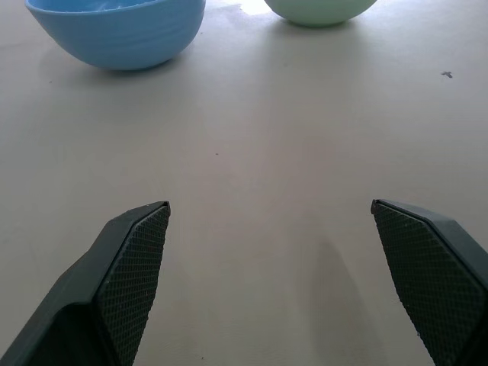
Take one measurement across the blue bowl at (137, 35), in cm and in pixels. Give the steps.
Physical span ~ 9.7 cm
Edges: (49, 35), (195, 35)
Apparent span = 195 - 49 = 146 px
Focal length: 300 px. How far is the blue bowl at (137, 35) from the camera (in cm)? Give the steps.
Distance from the camera = focal length * physical span / apparent span = 300 * 9.7 / 146 = 19.9 cm
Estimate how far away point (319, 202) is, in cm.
13.5
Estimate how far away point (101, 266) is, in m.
0.063
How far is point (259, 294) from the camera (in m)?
0.109
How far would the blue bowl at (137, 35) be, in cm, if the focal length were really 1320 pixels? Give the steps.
Distance from the camera = focal length * physical span / apparent span = 1320 * 9.7 / 146 = 87.7 cm
